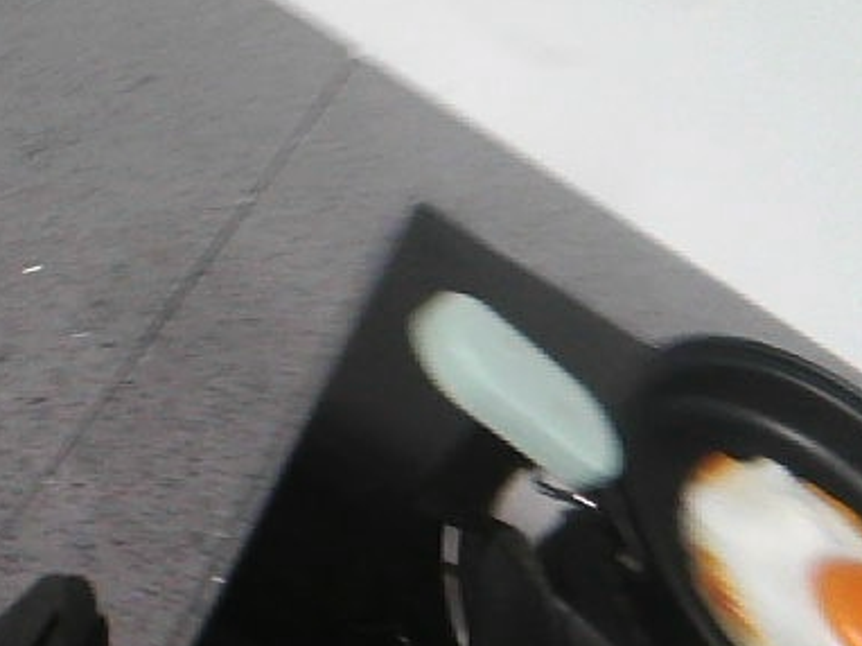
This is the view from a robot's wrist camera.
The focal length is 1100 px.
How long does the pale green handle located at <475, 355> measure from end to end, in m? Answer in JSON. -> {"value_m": 0.066}
